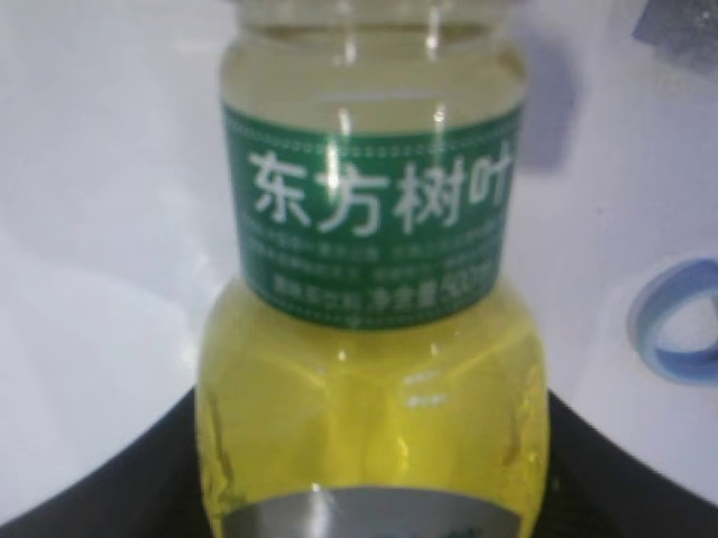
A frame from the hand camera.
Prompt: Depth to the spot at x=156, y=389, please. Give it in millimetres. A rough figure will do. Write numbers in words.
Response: one hundred fifty-three millimetres

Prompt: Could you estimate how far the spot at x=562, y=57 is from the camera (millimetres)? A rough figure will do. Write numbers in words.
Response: one hundred three millimetres

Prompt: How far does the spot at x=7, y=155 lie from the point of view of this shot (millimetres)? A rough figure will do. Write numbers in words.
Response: one hundred fourteen millimetres

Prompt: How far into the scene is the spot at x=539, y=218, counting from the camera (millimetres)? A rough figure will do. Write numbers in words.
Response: one hundred twenty-two millimetres

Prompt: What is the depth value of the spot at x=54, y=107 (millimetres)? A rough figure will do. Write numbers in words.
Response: one hundred nine millimetres

